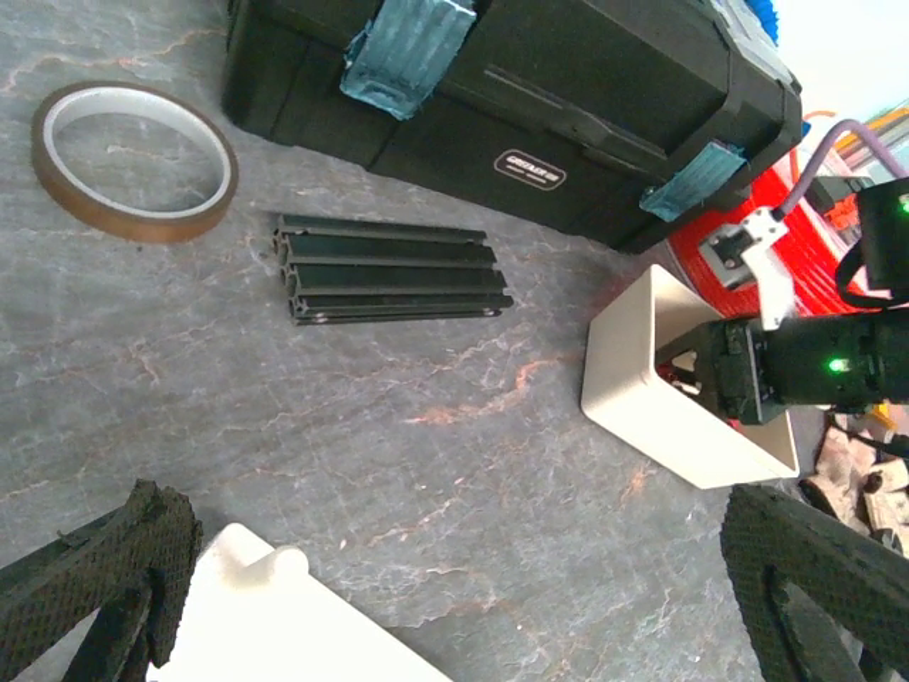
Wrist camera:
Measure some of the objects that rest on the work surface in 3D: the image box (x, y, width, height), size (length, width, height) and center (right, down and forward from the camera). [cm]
1. brown tape roll: [31, 81, 208, 162]; [9.1, 8.8, 1.6]; [-16.1, -9.2, 29.1] cm

